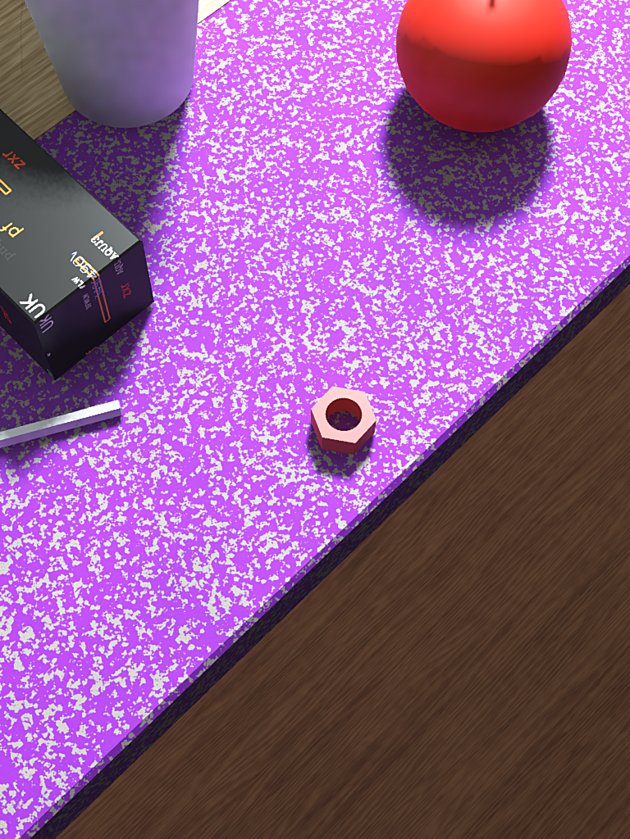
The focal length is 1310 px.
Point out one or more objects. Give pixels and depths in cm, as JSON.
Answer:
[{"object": "nut", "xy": [350, 405], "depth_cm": 44.6}]

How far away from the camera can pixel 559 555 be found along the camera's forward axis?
1134 mm

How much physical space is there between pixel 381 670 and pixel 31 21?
2.288 ft

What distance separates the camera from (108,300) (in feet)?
1.447

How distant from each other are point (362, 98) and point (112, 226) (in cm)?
12.9

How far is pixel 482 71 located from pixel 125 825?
2.483 feet

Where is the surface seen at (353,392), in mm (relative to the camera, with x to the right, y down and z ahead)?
(13, -9, 443)

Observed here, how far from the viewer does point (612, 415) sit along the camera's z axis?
1191 mm

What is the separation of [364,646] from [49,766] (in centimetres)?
71.4

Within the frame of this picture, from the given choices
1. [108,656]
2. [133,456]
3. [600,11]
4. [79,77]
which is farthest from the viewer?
[600,11]

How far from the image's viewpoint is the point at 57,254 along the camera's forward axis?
1.400ft

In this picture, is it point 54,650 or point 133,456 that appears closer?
point 54,650

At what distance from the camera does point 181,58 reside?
1.564 ft

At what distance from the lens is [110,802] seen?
104.1cm

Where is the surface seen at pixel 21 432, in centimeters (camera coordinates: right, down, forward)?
(-9.8, 0.4, 44.0)

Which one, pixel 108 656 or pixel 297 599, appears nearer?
pixel 108 656

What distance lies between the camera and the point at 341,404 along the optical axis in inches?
17.57

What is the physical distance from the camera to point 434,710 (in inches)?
42.35
